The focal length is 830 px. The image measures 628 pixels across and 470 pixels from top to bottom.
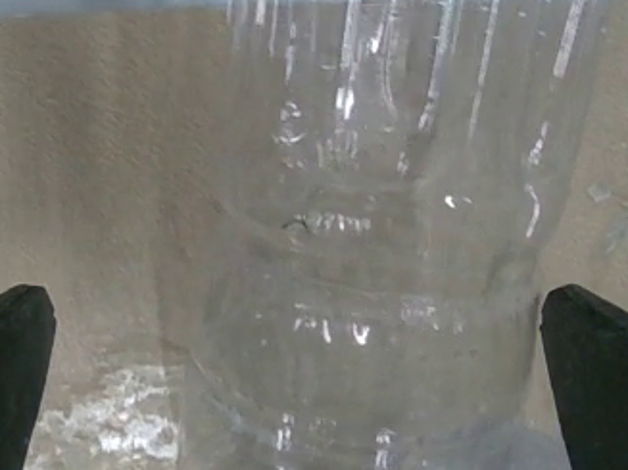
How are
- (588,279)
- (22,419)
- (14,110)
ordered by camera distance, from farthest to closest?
(588,279) → (14,110) → (22,419)

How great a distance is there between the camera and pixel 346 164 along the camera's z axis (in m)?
0.169

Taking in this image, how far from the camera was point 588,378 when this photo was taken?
13.0cm

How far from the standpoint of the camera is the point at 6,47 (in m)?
0.155

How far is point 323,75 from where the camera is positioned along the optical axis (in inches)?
6.54

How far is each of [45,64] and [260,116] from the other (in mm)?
43

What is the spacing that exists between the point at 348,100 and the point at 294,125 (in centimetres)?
1.2

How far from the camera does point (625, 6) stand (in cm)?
18.6

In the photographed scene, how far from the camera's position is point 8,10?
0.515 feet

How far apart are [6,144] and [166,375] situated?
0.196ft

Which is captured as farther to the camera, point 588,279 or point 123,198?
point 588,279

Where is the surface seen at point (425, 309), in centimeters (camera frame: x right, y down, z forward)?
(2.2, 1.5, 16.9)

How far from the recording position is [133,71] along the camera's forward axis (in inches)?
6.41

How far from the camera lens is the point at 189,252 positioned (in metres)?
0.176

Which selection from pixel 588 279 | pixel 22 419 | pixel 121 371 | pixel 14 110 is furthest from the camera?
pixel 588 279

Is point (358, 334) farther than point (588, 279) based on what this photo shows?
No

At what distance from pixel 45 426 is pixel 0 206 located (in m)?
0.049

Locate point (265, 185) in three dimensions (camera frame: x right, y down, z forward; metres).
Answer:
(-0.010, -0.010, 0.172)

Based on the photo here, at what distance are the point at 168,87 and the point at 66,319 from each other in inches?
2.08

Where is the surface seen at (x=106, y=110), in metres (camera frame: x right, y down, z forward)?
(-0.041, -0.025, 0.163)

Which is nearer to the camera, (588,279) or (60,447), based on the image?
(60,447)

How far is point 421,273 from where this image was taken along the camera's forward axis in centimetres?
17.1

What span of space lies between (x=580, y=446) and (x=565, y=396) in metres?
0.011
